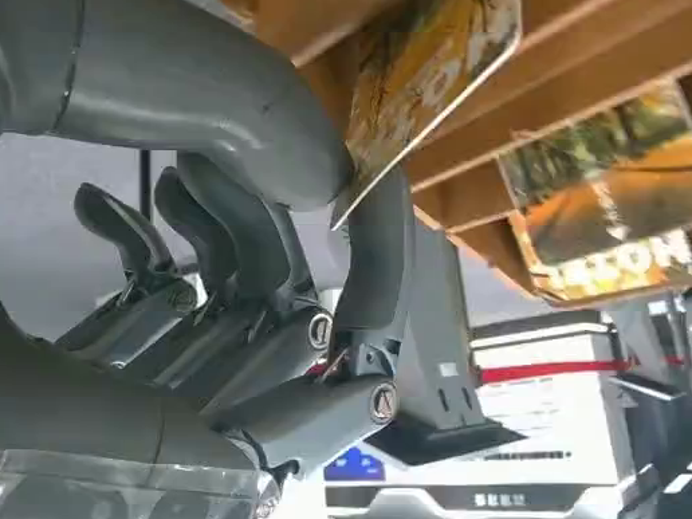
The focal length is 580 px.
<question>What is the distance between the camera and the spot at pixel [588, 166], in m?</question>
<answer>I'd estimate 0.168 meters.</answer>
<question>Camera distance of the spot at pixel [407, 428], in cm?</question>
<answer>114.0 centimeters or so.</answer>
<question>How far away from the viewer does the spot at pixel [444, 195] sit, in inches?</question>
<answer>That's 8.0 inches.</answer>
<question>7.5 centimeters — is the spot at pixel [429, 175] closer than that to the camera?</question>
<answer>no</answer>
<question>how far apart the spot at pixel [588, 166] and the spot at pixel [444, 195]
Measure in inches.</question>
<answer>Around 2.0 inches, point to point.</answer>
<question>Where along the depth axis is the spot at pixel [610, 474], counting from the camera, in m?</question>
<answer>Depth: 6.704 meters.</answer>
